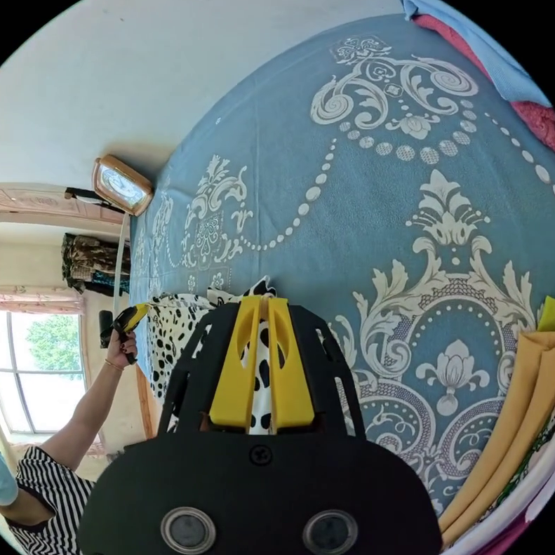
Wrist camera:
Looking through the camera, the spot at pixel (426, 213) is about 0.152 metres away.
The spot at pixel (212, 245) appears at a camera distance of 0.405 metres.
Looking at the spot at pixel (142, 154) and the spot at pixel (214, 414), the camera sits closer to the spot at pixel (214, 414).
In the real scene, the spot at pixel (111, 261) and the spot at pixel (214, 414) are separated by 2.819 metres, point to point.
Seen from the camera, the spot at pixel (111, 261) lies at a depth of 1.951 metres.
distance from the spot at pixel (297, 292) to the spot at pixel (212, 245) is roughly 0.247 metres
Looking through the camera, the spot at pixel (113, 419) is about 2.294 metres away.
